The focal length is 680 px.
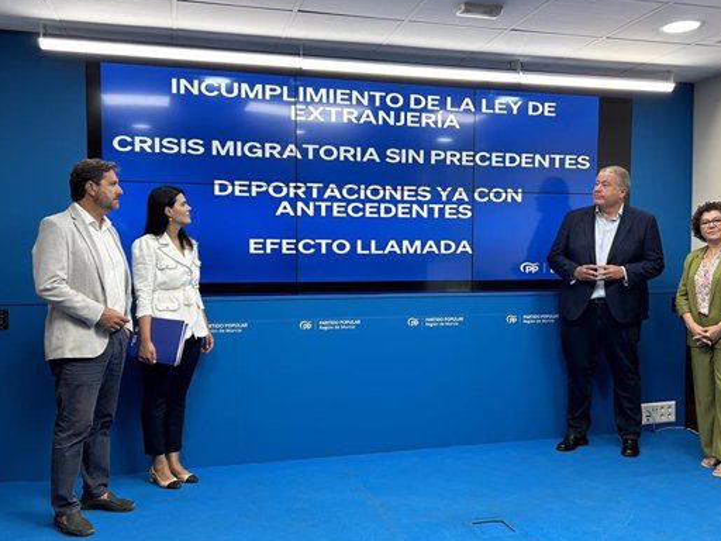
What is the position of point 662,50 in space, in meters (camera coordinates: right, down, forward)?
(1.83, -1.33, 4.11)

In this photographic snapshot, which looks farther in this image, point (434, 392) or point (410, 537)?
point (434, 392)

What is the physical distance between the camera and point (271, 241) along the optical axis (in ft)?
13.5

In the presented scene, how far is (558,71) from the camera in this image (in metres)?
4.55

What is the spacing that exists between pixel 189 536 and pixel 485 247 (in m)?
2.50

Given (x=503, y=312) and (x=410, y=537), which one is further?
(x=503, y=312)

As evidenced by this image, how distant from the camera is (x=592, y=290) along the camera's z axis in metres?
4.14

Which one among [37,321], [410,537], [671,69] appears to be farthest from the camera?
[671,69]

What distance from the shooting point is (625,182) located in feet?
13.5

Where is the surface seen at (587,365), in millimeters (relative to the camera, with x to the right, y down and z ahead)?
(1436, 600, 4252)

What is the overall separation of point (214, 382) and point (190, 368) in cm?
42

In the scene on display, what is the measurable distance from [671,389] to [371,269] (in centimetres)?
230

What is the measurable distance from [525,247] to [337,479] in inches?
76.4

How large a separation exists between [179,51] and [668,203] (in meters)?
3.36

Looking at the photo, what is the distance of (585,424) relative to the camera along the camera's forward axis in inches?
169

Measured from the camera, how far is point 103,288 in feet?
9.82

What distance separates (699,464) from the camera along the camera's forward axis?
3886mm

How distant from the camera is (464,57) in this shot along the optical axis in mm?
4347

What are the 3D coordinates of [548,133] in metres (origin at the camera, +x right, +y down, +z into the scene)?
(1.24, -0.91, 4.50)

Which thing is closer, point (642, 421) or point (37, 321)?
point (37, 321)

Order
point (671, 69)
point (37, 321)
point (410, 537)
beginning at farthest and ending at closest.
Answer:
1. point (671, 69)
2. point (37, 321)
3. point (410, 537)

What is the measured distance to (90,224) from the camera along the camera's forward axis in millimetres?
3012

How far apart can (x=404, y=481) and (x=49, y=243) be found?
7.00 ft
